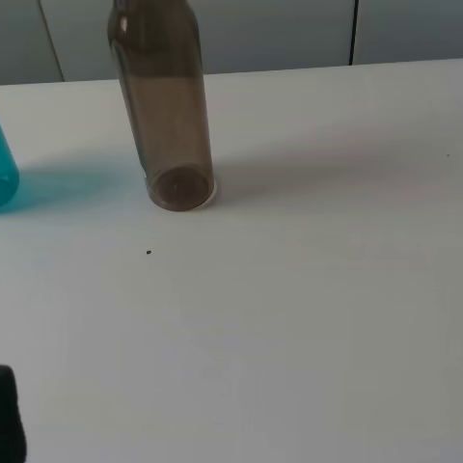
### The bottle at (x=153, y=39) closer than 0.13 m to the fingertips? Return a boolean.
false

